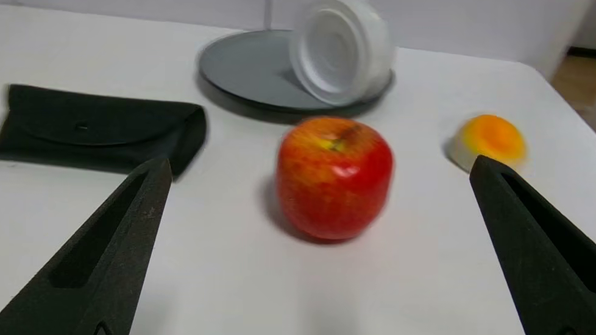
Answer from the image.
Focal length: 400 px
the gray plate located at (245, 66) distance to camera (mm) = 491
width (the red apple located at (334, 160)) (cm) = 7
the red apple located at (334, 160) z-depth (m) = 0.24
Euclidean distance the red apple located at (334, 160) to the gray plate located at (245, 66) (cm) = 30
